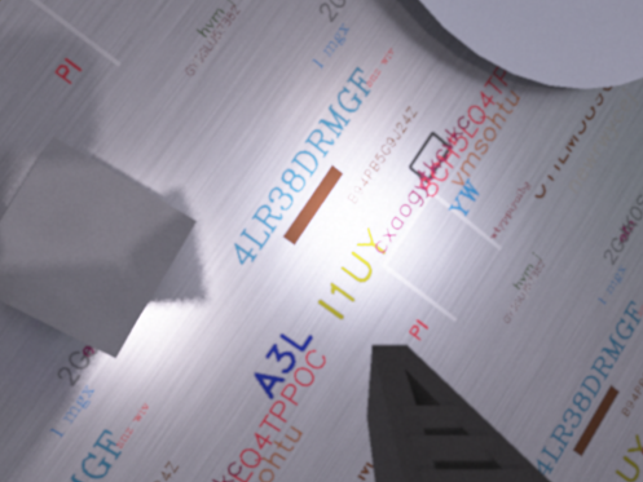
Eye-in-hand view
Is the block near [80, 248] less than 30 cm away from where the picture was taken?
yes
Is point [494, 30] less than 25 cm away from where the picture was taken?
no
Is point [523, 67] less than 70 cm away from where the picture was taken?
yes
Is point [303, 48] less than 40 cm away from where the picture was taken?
yes
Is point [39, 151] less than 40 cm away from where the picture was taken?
yes
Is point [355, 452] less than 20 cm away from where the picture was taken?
no
